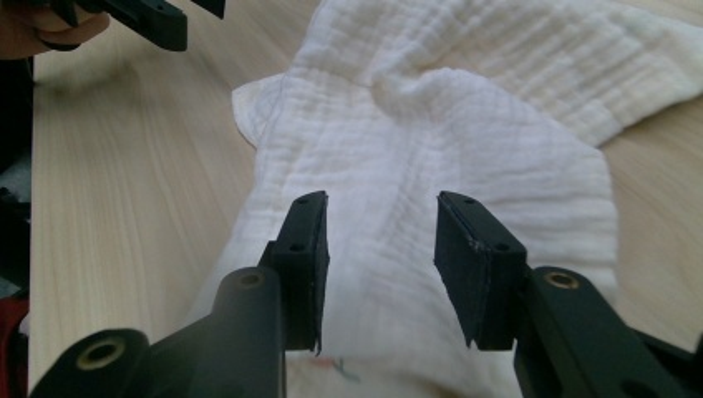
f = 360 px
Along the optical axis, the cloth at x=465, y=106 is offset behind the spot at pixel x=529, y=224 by four centimetres.
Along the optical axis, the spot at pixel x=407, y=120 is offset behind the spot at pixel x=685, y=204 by five centimetres.
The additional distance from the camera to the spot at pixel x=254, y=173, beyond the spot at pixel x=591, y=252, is six centimetres.
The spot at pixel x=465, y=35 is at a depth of twenty-two centimetres.
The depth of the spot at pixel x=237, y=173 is twenty centimetres.
